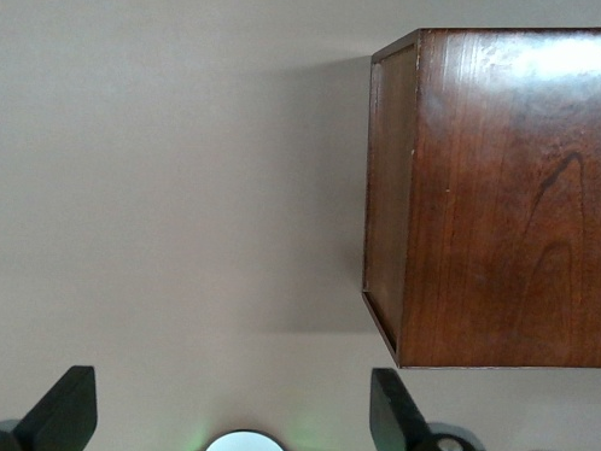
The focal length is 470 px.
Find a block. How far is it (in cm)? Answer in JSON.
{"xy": [503, 256], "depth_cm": 47.1}
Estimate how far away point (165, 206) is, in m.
0.686
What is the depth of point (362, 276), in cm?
70.0
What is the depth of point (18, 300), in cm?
72.1
